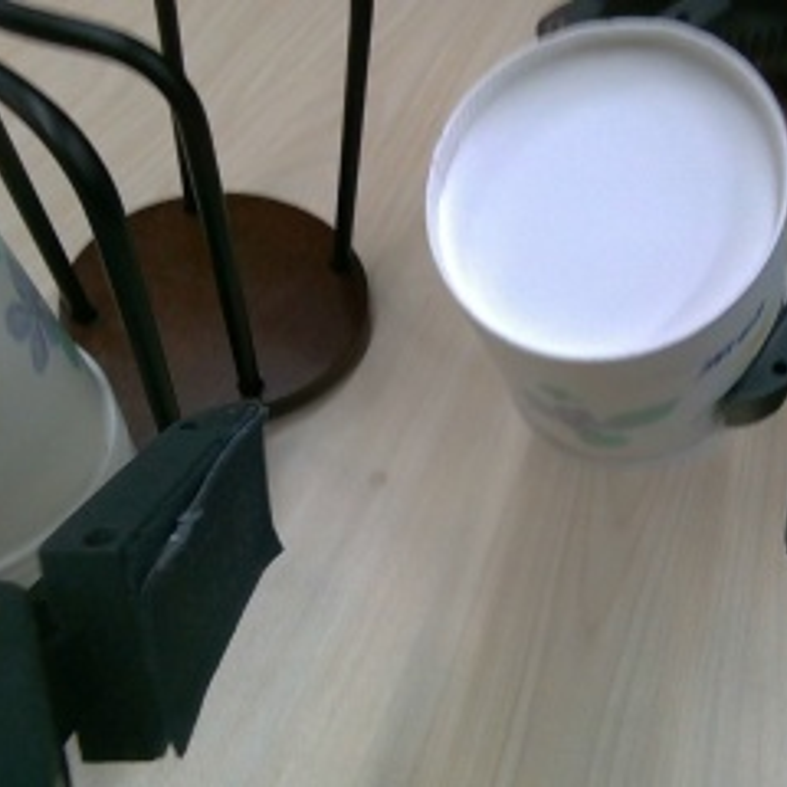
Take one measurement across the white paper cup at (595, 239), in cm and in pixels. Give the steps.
Physical size: about 5.1 cm
Edge pixels: (431, 239), (778, 239)
Size in pixels = 778 - 431 = 347 px
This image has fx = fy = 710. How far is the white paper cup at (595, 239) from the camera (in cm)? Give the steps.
Depth = focal length * physical size / size in pixels = 710 * 5.1 / 347 = 10.4 cm
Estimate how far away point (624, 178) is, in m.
0.11
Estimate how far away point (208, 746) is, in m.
0.18
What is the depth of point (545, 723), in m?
0.20
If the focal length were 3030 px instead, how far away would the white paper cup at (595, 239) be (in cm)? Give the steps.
Depth = focal length * physical size / size in pixels = 3030 * 5.1 / 347 = 44.5 cm
